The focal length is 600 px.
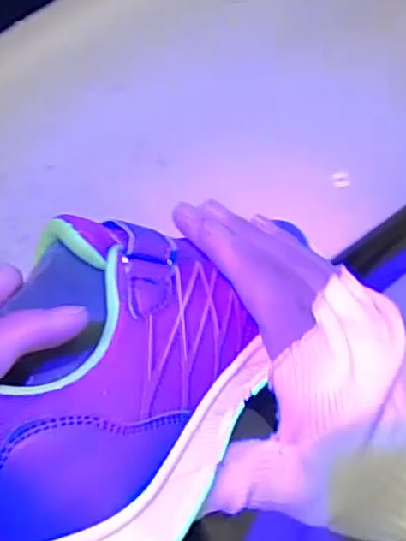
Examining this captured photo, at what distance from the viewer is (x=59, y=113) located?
16.06 inches

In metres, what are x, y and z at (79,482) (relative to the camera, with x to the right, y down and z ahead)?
(-0.041, 0.070, 0.209)

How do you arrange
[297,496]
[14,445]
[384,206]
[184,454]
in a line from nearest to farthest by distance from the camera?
[14,445] → [184,454] → [297,496] → [384,206]

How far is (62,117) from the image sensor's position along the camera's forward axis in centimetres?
40.8

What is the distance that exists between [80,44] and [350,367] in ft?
0.96

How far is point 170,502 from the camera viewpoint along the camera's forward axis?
0.21m

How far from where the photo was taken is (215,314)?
262mm

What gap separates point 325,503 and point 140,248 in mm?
131

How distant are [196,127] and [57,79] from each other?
3.88 inches

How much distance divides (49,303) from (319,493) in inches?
5.25

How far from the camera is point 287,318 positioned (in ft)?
0.78

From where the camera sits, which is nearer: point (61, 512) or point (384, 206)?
point (61, 512)

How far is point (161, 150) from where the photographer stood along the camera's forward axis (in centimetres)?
41.0

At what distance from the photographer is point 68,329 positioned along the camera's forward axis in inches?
8.23

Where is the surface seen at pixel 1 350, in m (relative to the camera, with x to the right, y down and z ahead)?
(-0.063, 0.025, 0.196)

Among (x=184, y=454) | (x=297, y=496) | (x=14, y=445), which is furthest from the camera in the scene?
(x=297, y=496)

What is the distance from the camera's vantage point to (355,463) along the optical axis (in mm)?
247

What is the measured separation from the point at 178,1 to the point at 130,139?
10.7cm

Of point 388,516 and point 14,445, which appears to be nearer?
point 14,445

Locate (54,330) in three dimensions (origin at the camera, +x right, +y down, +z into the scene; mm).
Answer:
(-49, 20, 205)

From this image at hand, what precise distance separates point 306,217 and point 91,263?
196 mm

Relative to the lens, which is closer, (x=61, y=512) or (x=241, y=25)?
(x=61, y=512)

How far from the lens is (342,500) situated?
25.2 centimetres
